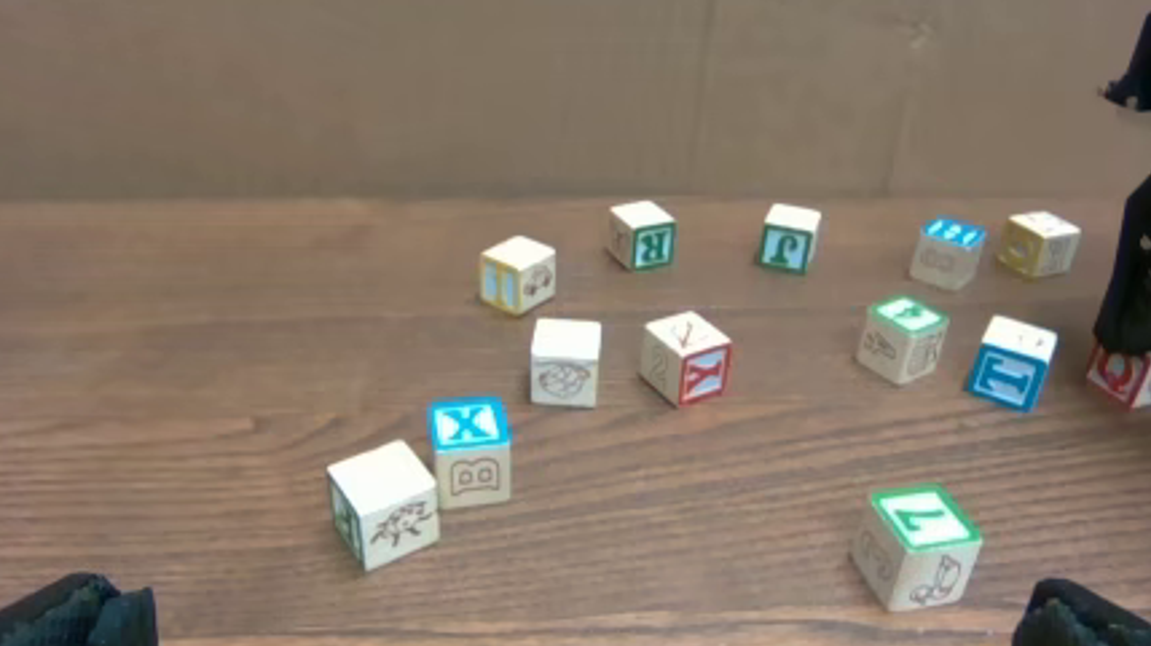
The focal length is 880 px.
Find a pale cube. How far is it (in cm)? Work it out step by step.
Position in the image: (905, 331)
Edges: (886, 379), (915, 301)
Size in the image = sqrt((915 - 886)^2 + (379 - 301)^2) = 83 px
Real size ≈ 4.1 cm
Distance = focal length * real size / size in the image = 880 * 4.1 / 83 = 43.5 cm
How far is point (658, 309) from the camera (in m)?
0.489
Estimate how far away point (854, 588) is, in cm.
31.8
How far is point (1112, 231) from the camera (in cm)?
59.5
